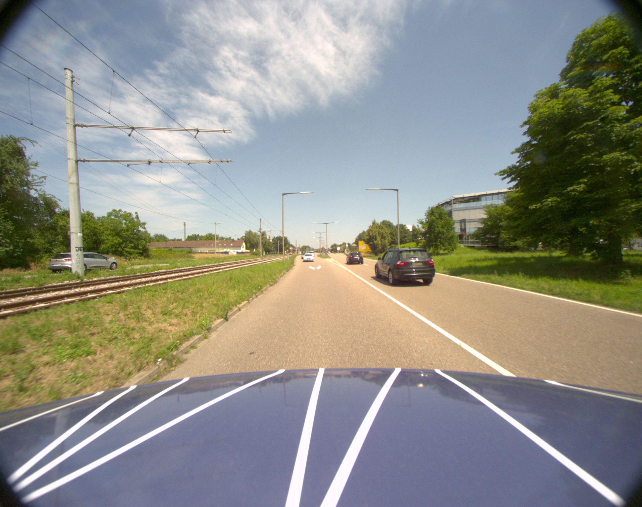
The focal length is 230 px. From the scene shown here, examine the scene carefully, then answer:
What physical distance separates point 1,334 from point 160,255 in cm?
4615

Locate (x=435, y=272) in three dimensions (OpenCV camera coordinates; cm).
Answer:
(394, 57, 787)

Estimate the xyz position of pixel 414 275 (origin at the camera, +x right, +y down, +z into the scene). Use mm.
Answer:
(3228, 669, 7860)

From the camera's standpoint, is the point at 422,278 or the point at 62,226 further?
the point at 62,226

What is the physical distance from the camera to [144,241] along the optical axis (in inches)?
1486

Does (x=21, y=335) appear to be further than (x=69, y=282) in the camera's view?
No

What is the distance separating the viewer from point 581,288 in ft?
26.5

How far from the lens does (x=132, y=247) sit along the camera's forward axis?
36.8 m

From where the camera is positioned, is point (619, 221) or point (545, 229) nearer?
point (619, 221)

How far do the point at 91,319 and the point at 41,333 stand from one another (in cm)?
64

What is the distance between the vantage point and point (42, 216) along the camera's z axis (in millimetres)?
16589

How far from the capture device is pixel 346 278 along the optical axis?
14249 millimetres

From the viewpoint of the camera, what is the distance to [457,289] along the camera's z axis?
9201 mm

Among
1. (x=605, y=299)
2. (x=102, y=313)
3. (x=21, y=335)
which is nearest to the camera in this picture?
(x=21, y=335)

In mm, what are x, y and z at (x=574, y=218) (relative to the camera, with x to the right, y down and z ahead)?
(11469, -1707, 10260)

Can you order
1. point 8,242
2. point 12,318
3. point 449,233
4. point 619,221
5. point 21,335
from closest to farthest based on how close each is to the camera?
point 21,335 < point 12,318 < point 619,221 < point 8,242 < point 449,233

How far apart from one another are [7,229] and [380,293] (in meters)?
22.1

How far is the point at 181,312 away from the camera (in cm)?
510

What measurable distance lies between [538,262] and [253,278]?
17160mm

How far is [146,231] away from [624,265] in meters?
51.8

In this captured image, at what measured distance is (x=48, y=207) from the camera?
1677 cm

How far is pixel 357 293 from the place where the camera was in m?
9.05

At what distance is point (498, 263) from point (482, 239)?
40426 millimetres
